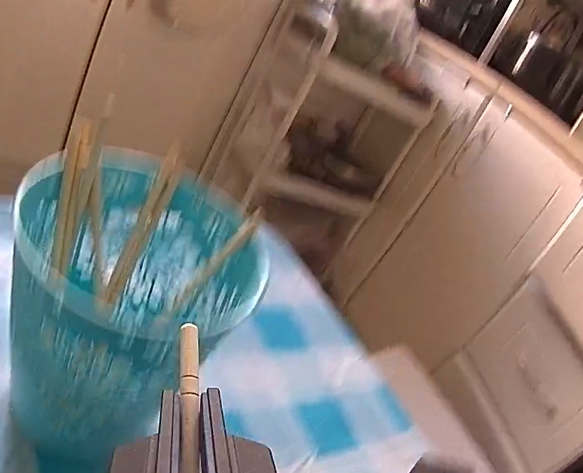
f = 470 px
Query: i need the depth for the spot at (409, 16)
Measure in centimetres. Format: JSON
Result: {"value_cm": 87.5}
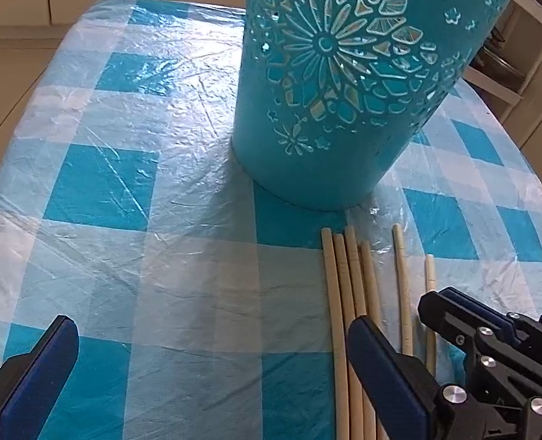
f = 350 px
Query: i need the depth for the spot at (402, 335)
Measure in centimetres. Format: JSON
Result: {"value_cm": 16.8}
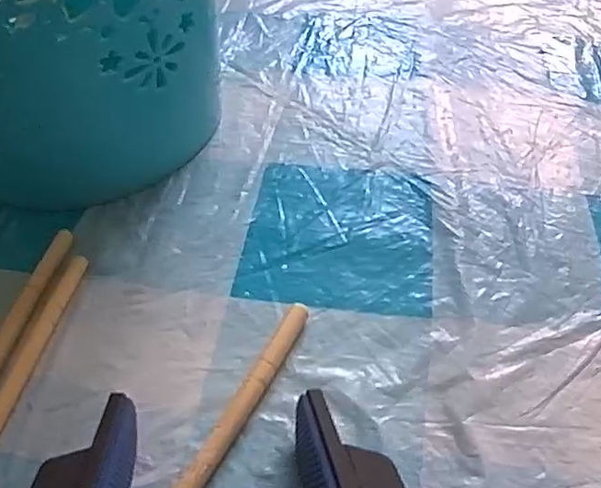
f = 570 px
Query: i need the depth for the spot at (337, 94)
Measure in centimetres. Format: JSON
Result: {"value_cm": 21.1}
